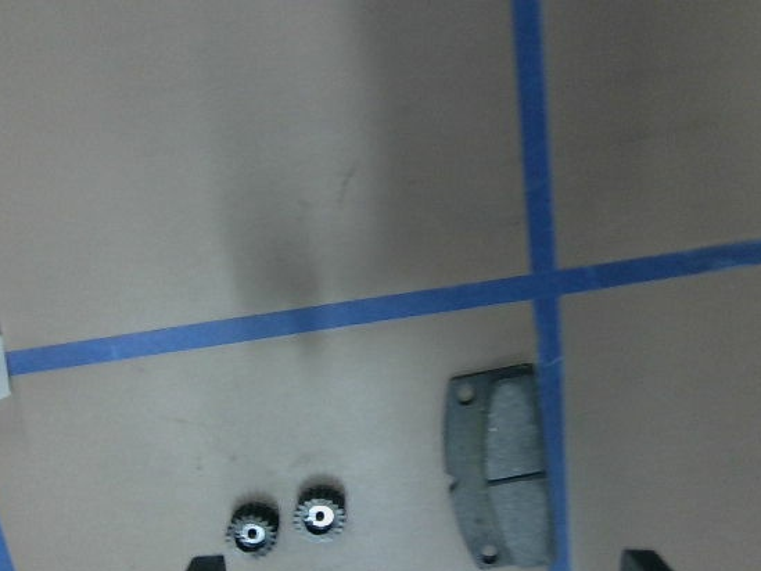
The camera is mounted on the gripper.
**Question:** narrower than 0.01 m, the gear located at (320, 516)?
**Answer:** no

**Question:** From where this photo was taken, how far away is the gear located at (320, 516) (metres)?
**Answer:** 0.270 m

